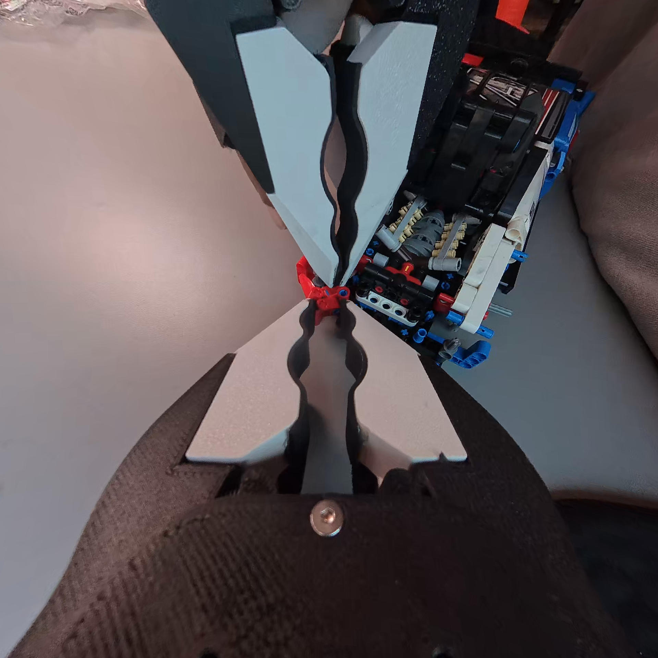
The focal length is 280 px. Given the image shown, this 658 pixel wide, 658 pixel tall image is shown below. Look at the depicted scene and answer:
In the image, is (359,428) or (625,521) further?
(625,521)

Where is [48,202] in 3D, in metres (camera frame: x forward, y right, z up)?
(0.211, -0.214, 0.096)

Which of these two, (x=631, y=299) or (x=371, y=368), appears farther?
(x=631, y=299)

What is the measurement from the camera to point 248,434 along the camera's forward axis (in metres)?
0.07

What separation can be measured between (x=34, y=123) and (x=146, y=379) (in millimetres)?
285

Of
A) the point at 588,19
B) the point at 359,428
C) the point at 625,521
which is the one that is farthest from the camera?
the point at 588,19

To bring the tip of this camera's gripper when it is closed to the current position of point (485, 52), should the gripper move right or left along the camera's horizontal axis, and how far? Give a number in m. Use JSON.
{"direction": "right", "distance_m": 0.126}

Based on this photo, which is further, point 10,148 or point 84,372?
point 10,148

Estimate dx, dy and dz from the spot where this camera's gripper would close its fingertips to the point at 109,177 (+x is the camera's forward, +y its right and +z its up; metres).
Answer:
(0.072, -0.179, 0.109)

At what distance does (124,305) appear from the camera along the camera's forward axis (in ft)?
0.58

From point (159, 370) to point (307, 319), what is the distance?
100mm

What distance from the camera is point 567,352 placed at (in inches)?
6.77

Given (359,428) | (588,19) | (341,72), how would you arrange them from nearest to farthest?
(359,428) → (341,72) → (588,19)

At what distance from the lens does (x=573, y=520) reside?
12.4cm

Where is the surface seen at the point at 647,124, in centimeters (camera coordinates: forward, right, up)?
(16.9, 19.4, 12.5)

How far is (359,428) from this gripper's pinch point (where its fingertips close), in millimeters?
91

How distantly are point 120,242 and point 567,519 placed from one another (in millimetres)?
305

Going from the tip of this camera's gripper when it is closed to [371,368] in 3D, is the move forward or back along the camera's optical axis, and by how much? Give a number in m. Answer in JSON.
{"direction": "back", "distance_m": 0.063}

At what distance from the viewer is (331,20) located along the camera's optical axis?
9.1cm

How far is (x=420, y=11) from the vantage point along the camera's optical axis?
0.08 metres

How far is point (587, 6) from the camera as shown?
217mm

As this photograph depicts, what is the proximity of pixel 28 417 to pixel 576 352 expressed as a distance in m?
0.32

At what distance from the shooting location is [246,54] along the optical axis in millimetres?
73

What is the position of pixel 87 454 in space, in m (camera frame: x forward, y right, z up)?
(0.140, -0.122, -0.064)

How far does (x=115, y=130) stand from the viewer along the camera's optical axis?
0.816 feet

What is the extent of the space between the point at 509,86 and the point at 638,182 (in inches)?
4.02

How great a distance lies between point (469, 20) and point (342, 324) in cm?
10.9
